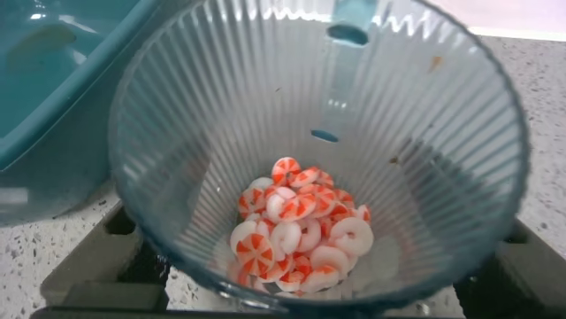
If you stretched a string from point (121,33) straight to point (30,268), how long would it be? About 12.6 cm
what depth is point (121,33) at About 10.7 cm
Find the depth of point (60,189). About 12.1 cm
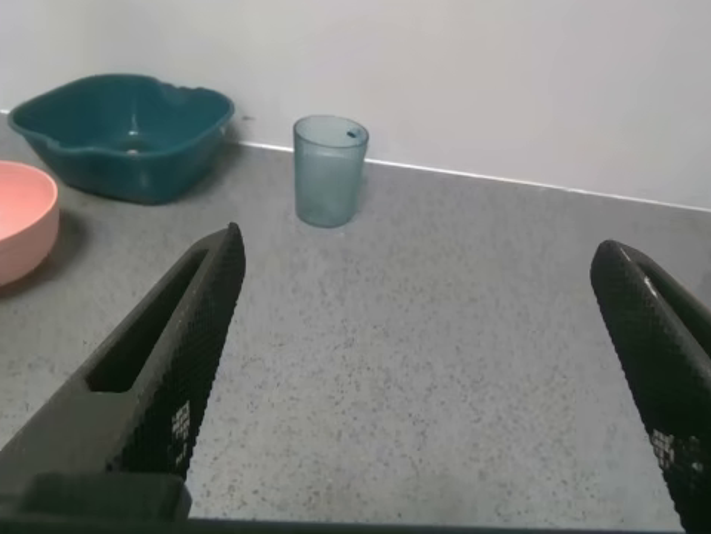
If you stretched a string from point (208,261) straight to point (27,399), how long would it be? About 34.4 cm
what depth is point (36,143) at About 51.0 cm
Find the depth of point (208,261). About 10.6 cm
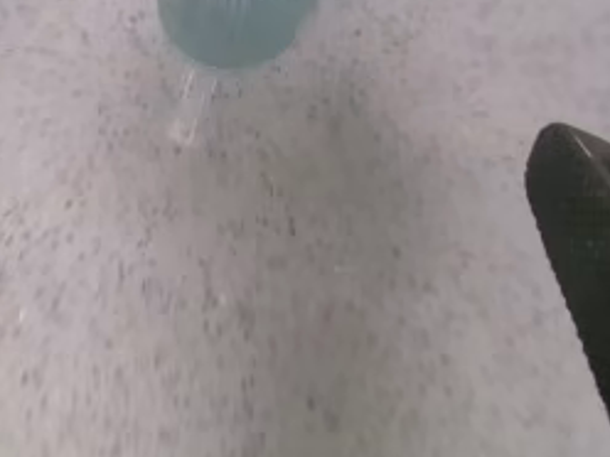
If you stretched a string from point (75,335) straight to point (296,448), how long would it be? About 11.1 cm
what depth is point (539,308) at About 40.8 cm
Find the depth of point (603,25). About 45.3 cm
